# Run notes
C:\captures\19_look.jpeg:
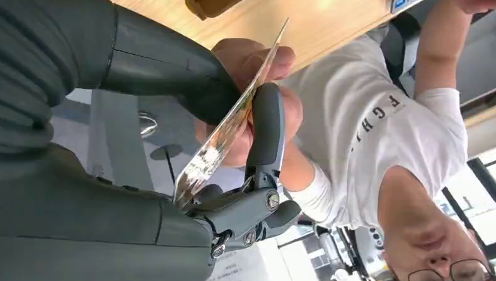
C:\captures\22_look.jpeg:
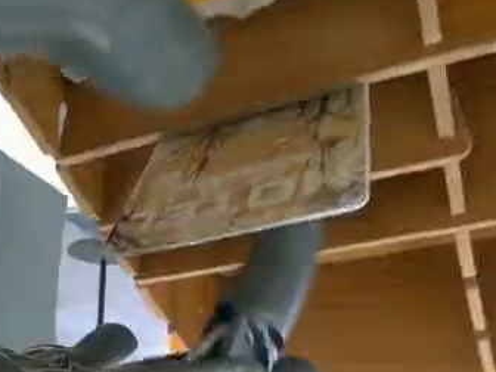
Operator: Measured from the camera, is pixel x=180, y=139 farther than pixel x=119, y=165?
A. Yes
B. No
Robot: B
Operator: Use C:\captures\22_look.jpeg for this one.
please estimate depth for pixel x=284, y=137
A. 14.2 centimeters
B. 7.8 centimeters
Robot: A
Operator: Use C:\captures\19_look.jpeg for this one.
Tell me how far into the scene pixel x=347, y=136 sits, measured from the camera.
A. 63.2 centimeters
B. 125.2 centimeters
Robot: A
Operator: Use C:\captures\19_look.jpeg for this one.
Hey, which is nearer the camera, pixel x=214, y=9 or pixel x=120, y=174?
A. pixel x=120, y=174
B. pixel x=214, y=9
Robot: B
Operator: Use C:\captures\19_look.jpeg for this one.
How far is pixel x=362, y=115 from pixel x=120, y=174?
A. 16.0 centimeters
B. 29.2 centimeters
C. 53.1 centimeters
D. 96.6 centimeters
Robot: D
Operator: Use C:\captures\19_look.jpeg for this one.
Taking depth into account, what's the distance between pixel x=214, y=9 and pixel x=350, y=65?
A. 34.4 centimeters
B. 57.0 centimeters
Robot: B
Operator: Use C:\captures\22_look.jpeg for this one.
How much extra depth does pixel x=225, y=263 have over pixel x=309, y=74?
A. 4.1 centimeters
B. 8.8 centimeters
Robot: A
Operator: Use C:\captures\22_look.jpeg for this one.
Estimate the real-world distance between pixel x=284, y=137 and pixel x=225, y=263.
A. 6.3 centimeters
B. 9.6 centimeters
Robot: A
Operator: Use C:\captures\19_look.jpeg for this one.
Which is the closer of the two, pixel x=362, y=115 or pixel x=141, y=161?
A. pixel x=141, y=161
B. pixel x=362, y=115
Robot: B
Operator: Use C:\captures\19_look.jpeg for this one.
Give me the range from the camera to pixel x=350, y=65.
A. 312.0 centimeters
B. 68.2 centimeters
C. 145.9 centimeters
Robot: B
